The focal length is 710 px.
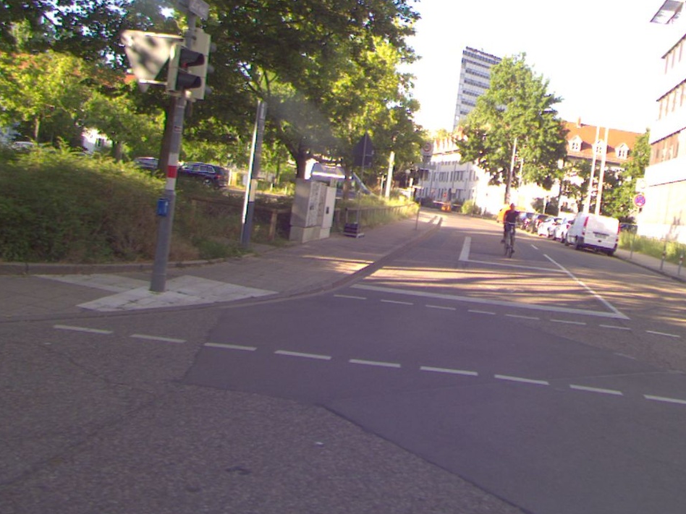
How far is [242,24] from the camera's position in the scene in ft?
60.6

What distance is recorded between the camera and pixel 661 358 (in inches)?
320

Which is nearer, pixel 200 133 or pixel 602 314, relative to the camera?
pixel 602 314

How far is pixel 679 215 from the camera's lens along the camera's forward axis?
46779mm

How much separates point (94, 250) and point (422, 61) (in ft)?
95.9

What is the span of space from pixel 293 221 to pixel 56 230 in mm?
8269

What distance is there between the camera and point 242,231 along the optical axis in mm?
14048

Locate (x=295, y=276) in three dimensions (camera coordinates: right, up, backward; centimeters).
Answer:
(-73, -30, -1191)

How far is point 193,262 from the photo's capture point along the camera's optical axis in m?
11.8

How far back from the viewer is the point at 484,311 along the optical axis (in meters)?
10.7

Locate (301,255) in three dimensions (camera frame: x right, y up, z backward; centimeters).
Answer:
(-81, 4, -1528)

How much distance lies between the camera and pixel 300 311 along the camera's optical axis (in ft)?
30.2

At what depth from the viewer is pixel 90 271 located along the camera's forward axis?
9739mm

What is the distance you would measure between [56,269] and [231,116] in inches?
350

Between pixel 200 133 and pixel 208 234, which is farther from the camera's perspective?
pixel 200 133

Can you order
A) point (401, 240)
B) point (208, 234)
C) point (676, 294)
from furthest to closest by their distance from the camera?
1. point (401, 240)
2. point (676, 294)
3. point (208, 234)

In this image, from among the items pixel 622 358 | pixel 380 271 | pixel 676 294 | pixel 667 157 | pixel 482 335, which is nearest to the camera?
pixel 622 358

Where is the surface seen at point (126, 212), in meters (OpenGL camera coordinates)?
(-3.05, 0.64, -10.98)

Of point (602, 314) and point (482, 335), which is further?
point (602, 314)

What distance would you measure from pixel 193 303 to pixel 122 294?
0.79 m

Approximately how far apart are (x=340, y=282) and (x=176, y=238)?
2.66 meters

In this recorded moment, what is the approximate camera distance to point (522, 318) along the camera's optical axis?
10.3 m

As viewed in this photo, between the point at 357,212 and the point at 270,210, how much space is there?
11384 mm
